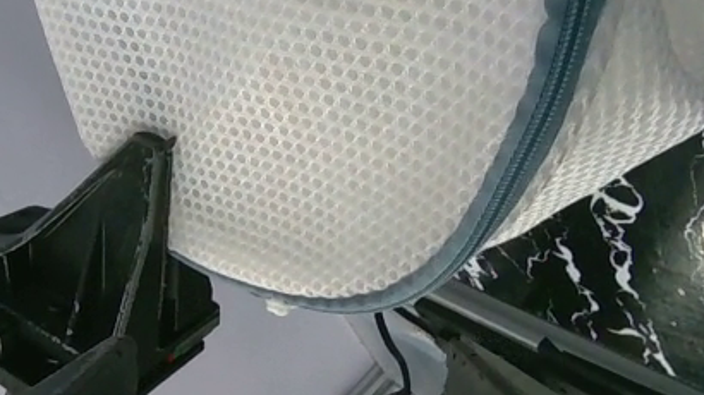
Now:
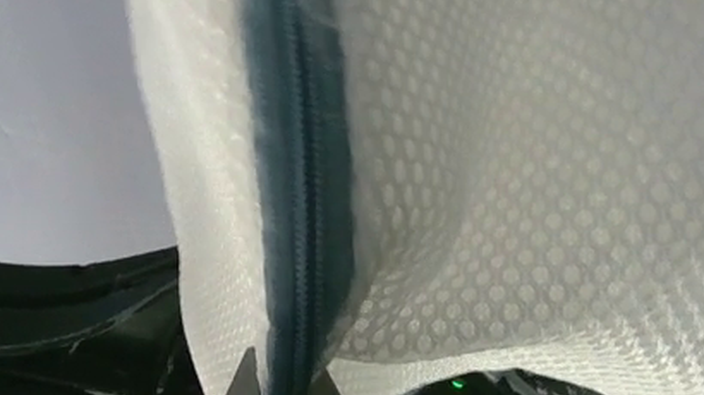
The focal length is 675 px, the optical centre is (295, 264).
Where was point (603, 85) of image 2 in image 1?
out of view
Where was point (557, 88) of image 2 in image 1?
out of view
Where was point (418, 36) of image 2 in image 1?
out of view
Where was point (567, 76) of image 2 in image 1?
out of view
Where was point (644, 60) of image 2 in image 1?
out of view
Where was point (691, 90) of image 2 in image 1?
out of view
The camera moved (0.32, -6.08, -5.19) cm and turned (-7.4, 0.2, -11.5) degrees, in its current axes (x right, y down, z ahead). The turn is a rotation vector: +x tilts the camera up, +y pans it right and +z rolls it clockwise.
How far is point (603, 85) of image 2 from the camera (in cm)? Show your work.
In image 1: out of view, so can't triangulate
Depth: about 14.5 cm
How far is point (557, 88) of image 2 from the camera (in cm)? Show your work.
In image 1: out of view, so can't triangulate
Depth: about 14.6 cm
